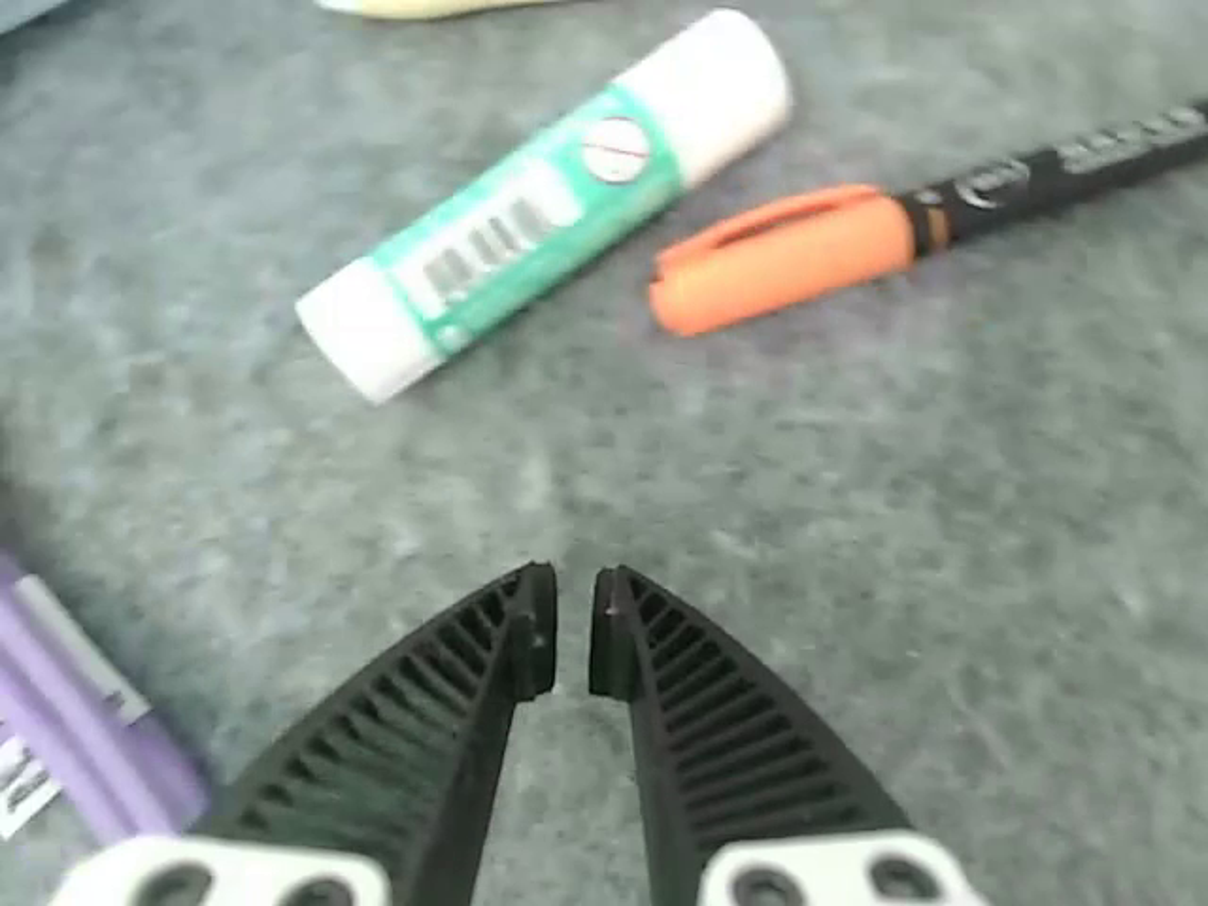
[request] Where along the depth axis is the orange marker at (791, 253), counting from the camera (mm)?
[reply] About 132 mm
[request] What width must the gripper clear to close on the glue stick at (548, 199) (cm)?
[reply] About 2 cm
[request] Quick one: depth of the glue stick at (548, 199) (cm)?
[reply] About 13 cm
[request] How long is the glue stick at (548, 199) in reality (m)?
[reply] About 0.08 m
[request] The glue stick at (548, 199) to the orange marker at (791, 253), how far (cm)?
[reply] About 4 cm
